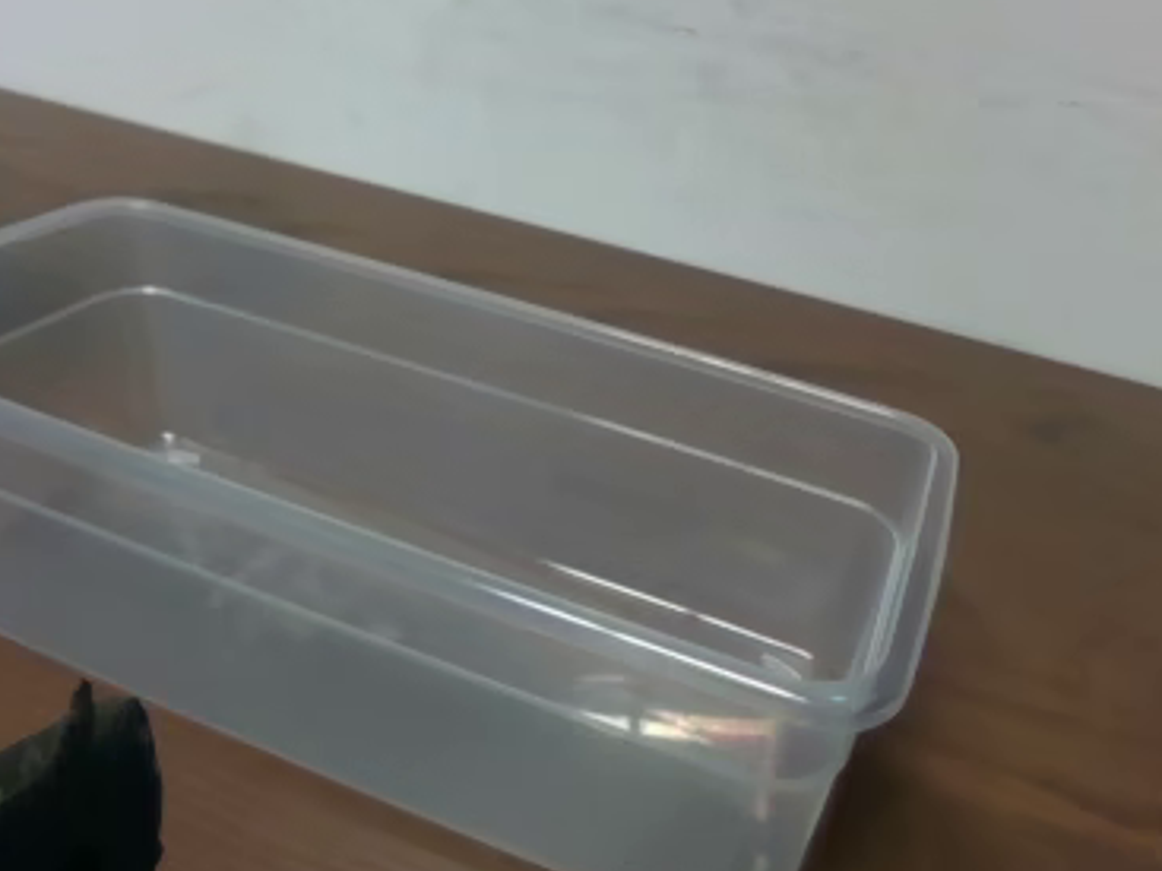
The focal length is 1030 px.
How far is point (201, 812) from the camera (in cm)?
27.4
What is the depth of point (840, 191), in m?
0.590
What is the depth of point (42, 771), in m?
0.078
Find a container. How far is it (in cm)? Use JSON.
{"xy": [593, 669], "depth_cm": 23.4}
